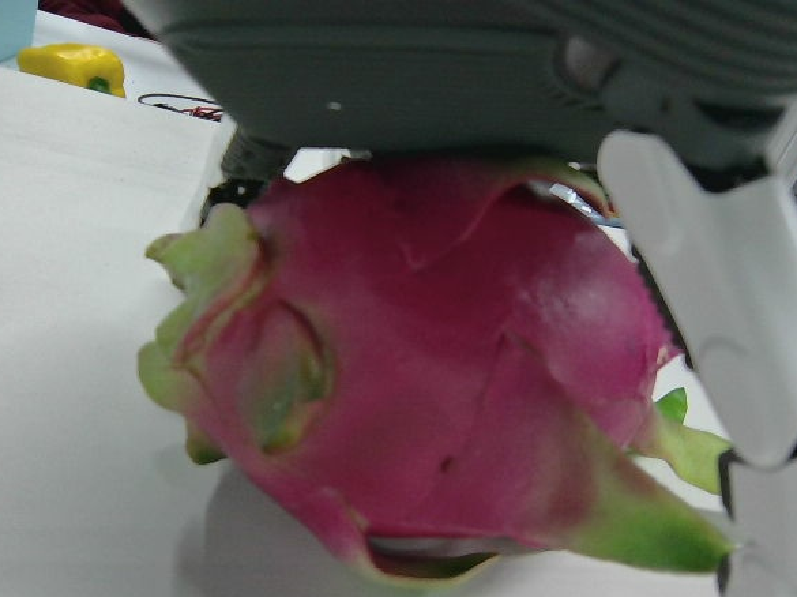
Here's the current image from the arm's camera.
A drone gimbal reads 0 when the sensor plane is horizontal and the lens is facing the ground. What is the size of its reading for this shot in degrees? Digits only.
65
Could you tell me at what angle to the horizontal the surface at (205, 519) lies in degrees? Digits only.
0
